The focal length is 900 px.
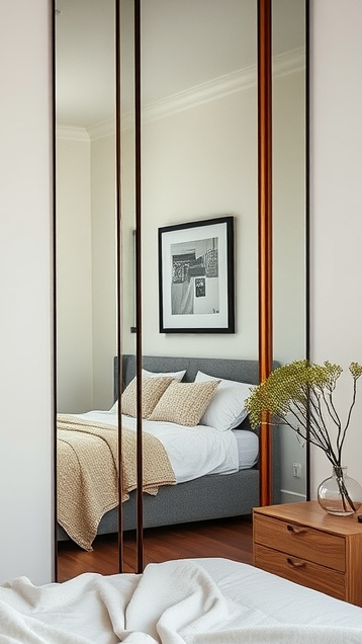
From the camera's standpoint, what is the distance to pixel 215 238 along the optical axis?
384cm

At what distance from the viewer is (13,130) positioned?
389 cm

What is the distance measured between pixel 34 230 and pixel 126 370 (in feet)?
2.40

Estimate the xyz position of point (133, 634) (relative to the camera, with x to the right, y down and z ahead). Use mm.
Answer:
(-99, 658, 1871)

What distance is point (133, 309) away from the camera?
397 centimetres

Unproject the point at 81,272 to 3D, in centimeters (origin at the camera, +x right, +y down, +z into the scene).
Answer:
(-44, -22, 398)

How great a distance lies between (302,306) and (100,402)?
0.99 metres

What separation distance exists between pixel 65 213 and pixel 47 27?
81 cm

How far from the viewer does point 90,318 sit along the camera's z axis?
13.1 feet

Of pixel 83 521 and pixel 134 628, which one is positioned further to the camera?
pixel 83 521

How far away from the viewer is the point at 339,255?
357 centimetres

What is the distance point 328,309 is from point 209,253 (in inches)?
22.5

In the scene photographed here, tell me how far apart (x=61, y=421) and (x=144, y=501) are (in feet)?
1.67

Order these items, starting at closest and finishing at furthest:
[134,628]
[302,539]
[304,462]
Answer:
[134,628], [302,539], [304,462]

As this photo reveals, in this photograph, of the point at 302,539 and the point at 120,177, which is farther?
the point at 120,177

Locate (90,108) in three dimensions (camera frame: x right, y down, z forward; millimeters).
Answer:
(-401, -942, 3991)

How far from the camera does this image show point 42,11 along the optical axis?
3.96 m

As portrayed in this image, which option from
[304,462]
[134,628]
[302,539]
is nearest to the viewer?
[134,628]

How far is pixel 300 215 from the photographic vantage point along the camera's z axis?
3.75 meters

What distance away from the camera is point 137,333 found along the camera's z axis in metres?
3.95

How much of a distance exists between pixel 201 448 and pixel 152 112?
4.84 feet

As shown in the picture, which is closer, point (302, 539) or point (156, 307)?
point (302, 539)

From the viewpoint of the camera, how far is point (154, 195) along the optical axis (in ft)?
12.9
